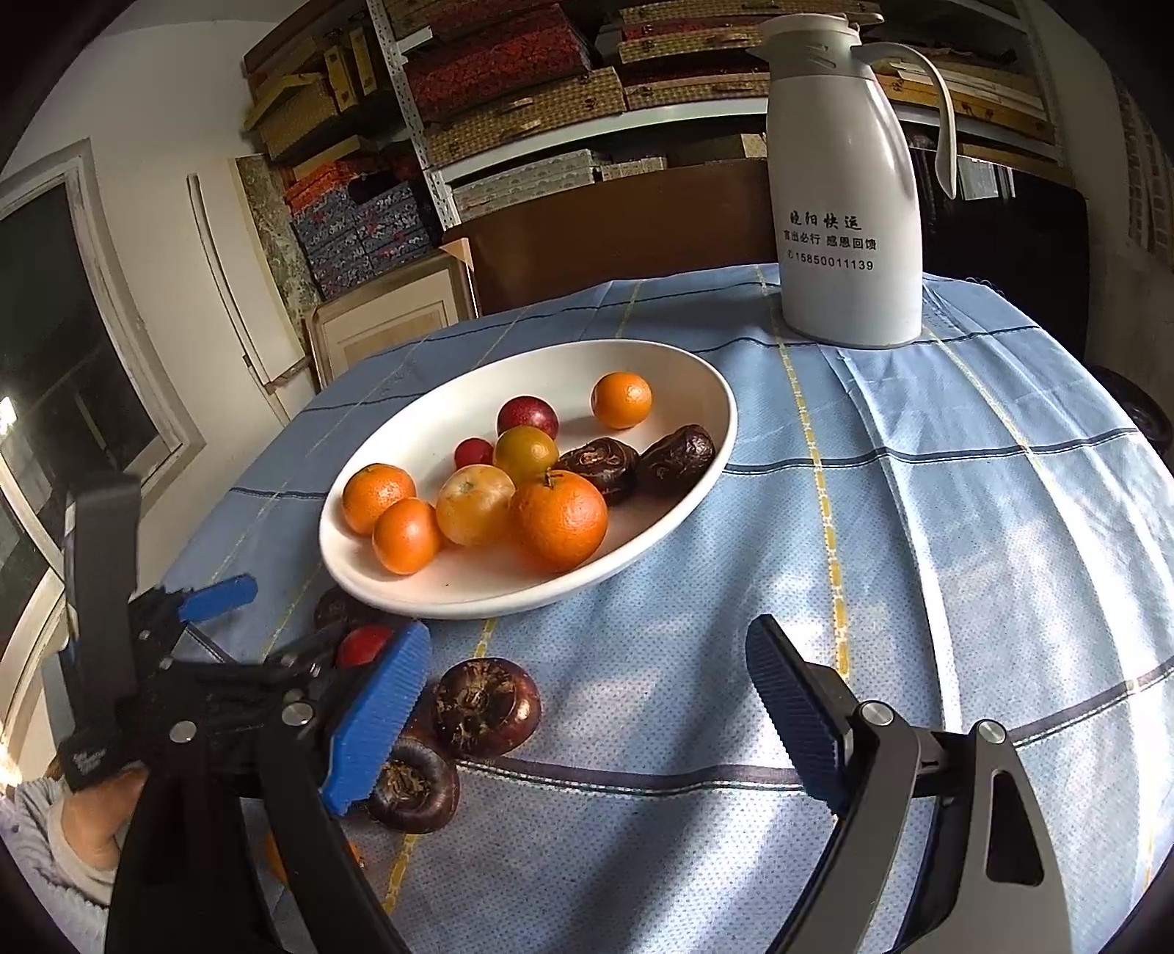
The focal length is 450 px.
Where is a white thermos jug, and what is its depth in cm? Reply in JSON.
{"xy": [837, 153], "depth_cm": 22.7}
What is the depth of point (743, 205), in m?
0.889
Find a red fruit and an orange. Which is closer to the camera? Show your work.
Red fruit: pixel (519, 412), depth: about 26.6 cm
Orange: pixel (373, 488), depth: about 23.8 cm
Depths: 23.8 < 26.6
Closer to the camera: orange
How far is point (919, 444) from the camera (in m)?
0.216
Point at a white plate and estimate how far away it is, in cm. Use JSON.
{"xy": [462, 584], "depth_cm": 21.3}
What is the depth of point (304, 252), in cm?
120.1
